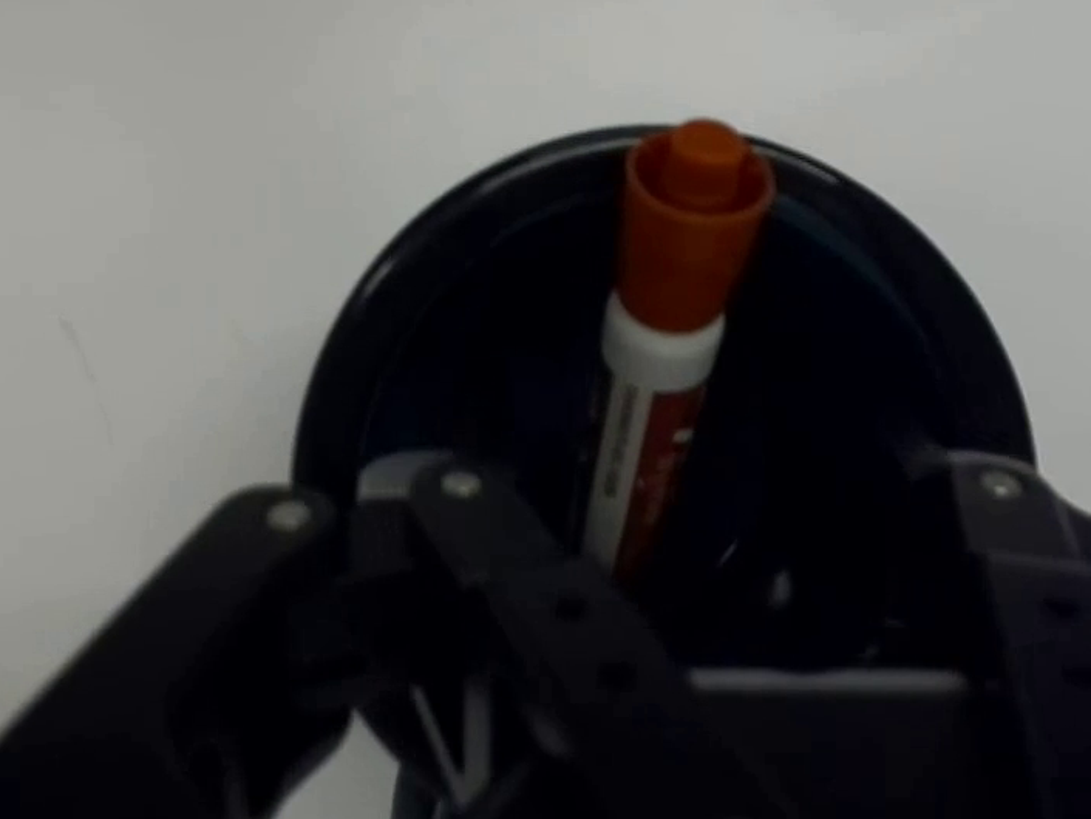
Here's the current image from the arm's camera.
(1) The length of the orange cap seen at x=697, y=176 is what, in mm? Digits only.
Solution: 27
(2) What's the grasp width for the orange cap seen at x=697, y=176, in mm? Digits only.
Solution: 16
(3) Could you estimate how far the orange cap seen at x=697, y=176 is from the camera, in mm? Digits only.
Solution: 133
